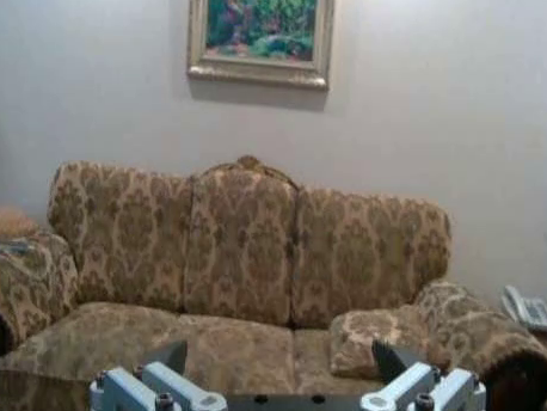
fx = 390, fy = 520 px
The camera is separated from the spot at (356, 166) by 2.17 m.
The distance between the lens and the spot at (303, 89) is 2.15 m.
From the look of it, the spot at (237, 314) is 1.84 m from the camera.
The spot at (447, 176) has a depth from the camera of 2.16 m.
